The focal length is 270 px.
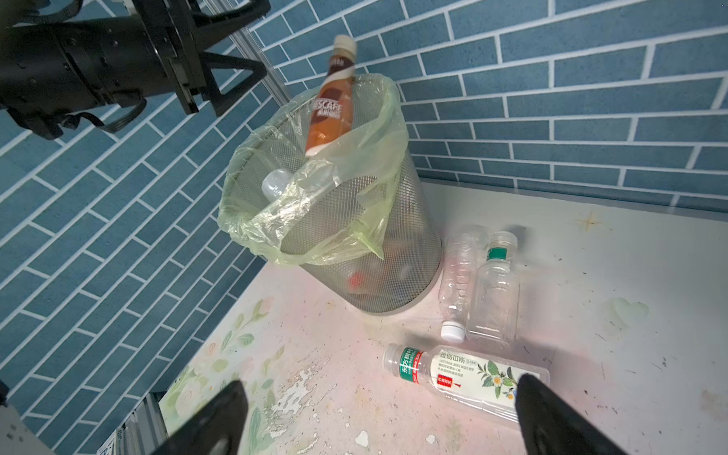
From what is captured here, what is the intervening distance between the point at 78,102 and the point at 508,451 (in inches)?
20.82

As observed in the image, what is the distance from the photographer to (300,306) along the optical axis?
0.599 meters

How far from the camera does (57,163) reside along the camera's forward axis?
0.517 metres

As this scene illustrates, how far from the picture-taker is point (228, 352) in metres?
0.627

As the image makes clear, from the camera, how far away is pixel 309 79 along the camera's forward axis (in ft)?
2.176

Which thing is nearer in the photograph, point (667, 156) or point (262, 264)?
point (667, 156)

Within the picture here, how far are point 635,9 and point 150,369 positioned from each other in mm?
1020

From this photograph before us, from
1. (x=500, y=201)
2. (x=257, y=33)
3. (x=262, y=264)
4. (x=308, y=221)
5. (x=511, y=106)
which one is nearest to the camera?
(x=308, y=221)

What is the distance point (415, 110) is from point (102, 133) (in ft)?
1.963

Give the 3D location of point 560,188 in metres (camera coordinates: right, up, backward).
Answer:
(0.350, 0.065, -0.470)

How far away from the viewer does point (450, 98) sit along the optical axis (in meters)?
0.469

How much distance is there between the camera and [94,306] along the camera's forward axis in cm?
58.2

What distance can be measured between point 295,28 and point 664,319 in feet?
2.403

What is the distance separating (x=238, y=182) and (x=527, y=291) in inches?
17.85

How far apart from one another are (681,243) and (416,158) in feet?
1.498

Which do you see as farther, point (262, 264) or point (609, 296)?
point (262, 264)

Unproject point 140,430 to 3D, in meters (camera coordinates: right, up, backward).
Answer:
(-0.494, -0.421, -0.616)

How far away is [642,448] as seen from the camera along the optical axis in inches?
9.88

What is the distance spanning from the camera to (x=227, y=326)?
68.1 centimetres

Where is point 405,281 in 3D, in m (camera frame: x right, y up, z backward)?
(0.068, -0.081, -0.425)

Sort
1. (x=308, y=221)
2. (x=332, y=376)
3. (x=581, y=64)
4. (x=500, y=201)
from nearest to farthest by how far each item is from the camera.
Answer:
(x=308, y=221), (x=581, y=64), (x=332, y=376), (x=500, y=201)

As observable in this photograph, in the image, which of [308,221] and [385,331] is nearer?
[308,221]

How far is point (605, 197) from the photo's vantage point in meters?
0.430
